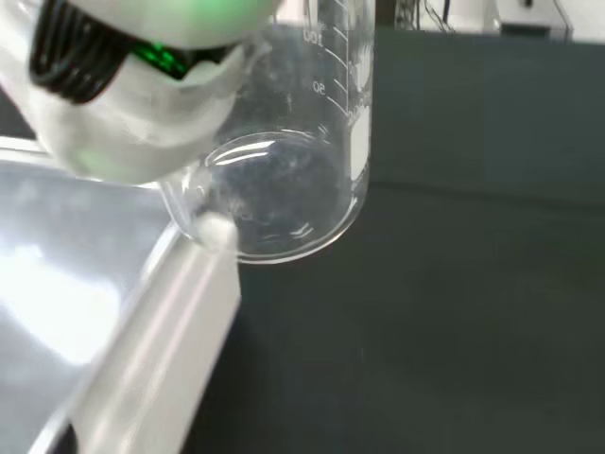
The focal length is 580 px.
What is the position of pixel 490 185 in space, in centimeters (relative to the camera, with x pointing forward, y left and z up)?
(40.0, -12.8, 2.9)

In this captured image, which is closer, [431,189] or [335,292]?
[335,292]

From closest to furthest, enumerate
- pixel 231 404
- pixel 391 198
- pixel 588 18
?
1. pixel 231 404
2. pixel 391 198
3. pixel 588 18

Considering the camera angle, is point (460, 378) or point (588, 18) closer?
point (460, 378)

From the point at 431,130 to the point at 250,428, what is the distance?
29.2 cm

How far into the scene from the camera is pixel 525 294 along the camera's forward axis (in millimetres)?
320

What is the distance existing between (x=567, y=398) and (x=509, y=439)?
38mm

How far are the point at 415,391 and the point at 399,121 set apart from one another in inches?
10.14

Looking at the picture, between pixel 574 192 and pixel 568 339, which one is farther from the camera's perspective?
pixel 574 192

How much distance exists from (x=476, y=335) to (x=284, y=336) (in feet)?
0.32

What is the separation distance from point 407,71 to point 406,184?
0.18 m

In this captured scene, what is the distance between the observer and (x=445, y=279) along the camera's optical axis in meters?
0.33

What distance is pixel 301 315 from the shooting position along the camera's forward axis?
0.998 ft

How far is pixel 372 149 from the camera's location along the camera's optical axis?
43.5cm

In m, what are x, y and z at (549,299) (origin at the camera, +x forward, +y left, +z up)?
(0.317, -0.133, -0.039)

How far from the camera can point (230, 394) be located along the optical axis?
0.27 metres

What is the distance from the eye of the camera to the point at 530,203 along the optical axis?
1.265ft

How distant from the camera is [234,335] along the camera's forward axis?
0.963ft

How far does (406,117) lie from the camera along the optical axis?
474 millimetres

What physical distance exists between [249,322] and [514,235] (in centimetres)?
17.5

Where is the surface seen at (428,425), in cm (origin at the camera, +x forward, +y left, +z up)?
(25.7, -5.5, -8.7)

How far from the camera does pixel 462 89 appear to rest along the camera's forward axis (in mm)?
515

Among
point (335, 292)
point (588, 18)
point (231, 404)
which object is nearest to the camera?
point (231, 404)
